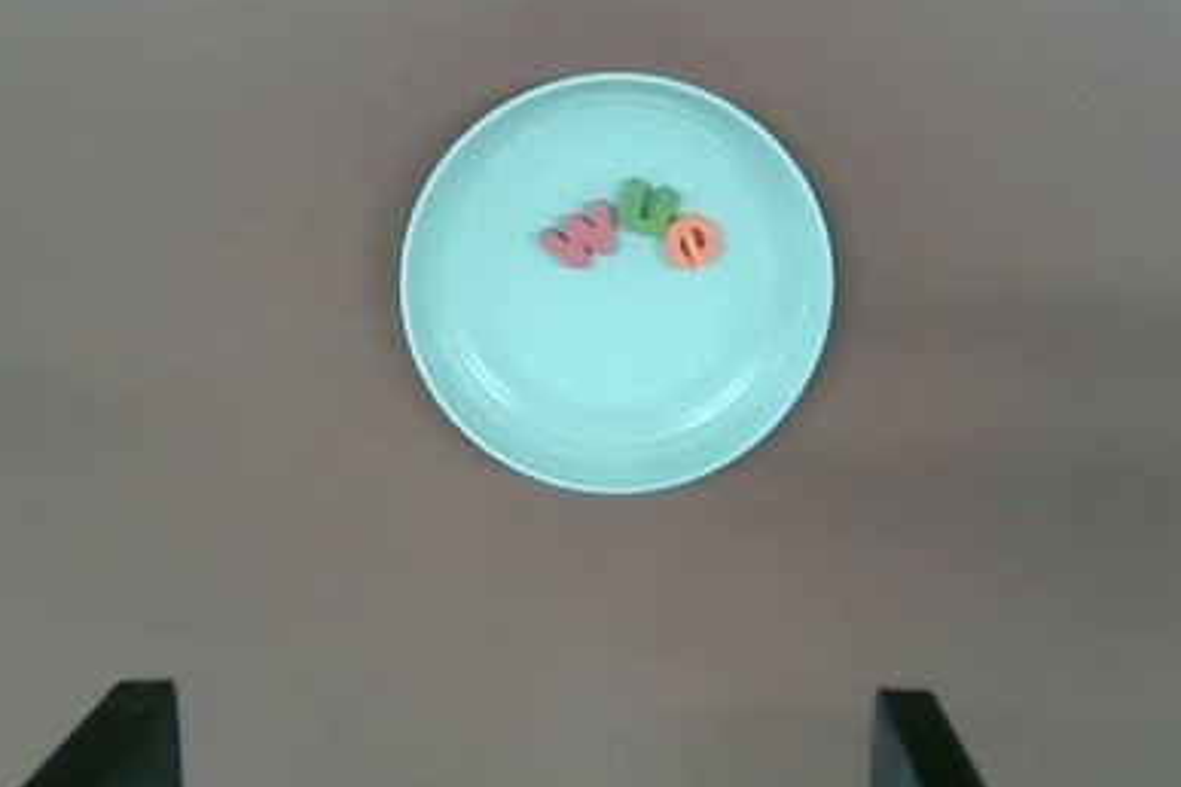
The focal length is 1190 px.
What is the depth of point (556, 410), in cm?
57.7
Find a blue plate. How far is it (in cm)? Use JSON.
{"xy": [617, 373], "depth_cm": 57.3}
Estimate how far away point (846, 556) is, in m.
0.600
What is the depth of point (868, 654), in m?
0.614
